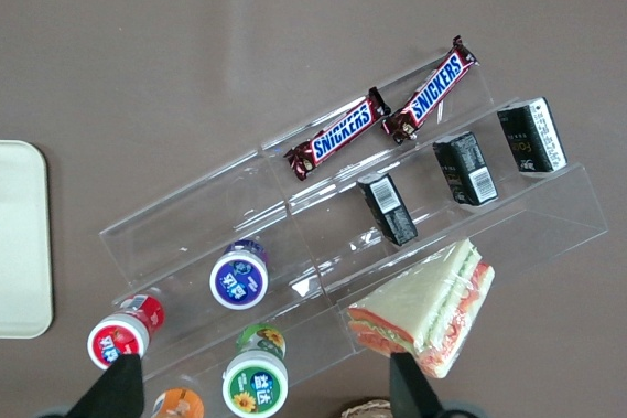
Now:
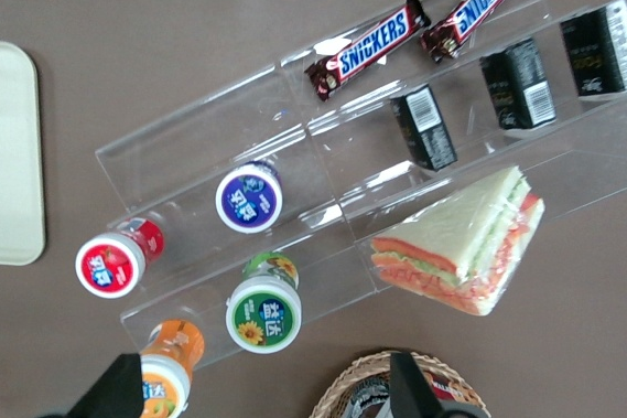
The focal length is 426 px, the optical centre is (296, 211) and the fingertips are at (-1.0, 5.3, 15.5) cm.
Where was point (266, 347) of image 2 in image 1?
[258, 414]
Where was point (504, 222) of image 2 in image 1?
[455, 294]
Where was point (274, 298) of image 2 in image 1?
[263, 371]
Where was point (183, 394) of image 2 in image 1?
out of view
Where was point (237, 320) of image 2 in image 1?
[232, 391]
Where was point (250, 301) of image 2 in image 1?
[243, 374]
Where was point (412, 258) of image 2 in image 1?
[380, 328]
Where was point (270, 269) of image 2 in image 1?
[259, 342]
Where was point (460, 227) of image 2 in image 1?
[417, 301]
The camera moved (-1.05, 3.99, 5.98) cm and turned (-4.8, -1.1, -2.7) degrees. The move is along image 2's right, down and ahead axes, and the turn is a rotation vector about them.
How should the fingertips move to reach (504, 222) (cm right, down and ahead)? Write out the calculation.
Same point in image 1: (455, 294)
Lens distortion: small
Corrected for the turn = (455, 294) rotated by (4.8, 1.1, 2.7) degrees = (459, 265)
Disparity in x = 459 - 504 = -45 px
Pixels from centre = 459 - 296 = 163 px
Depth = (focal length * move right - pixels from centre * move ahead) / disparity = (426 * (-1.05) - 163 * 5.98) / (-45) = (-447.3 - 974.74) / (-45) = -1422.04 / (-45) = 31.6 cm
Right of the camera = (x - centre x) * depth / focal length = (504 - 296) * 31.6 / 426 = 15.4 cm
Down from the camera = (y - centre y) * depth / focal length = (222 - 211) * 31.6 / 426 = 0.8 cm
From the fingertips = (right, down, depth) - fingertips = (15.4, 0.8, 31.6) - (-1.0, 5.3, 15.5) = (16.4, -4.5, 16.1) cm
Between the fingers? no
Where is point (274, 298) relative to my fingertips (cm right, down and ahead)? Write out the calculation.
Same point in image 1: (263, 371)
Lens distortion: small
Corrected for the turn = (263, 371) rotated by (4.8, 1.1, 2.7) degrees = (266, 330)
Disparity in y = 330 - 298 = 32 px
Pixels from centre = 330 - 211 = 119 px
Depth = (focal length * move down - pixels from centre * move ahead) / disparity = (426 * 3.99 - 119 * 5.98) / 32 = (1699.74 - 711.62) / 32 = 988.12 / 32 = 30.9 cm
Right of the camera = (x - centre x) * depth / focal length = (274 - 296) * 30.9 / 426 = -1.6 cm
Down from the camera = (y - centre y) * depth / focal length = (298 - 211) * 30.9 / 426 = 6.3 cm
From the fingertips = (right, down, depth) - fingertips = (-1.6, 6.3, 30.9) - (-1.0, 5.3, 15.5) = (-0.6, 1.0, 15.4) cm
Between the fingers? no
